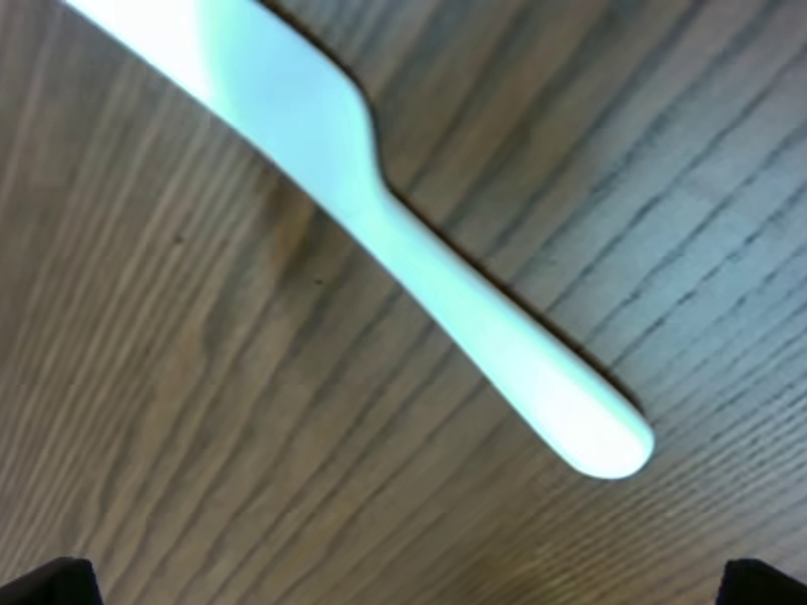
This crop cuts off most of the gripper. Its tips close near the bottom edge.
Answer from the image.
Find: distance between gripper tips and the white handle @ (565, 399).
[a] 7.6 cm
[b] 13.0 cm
[a] 7.6 cm
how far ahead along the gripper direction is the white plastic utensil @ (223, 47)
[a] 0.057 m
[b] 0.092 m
[a] 0.057 m
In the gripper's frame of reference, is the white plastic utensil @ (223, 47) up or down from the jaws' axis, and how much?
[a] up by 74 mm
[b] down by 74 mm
[a] up by 74 mm
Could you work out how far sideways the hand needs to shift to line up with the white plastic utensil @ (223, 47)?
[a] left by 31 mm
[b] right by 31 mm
[a] left by 31 mm
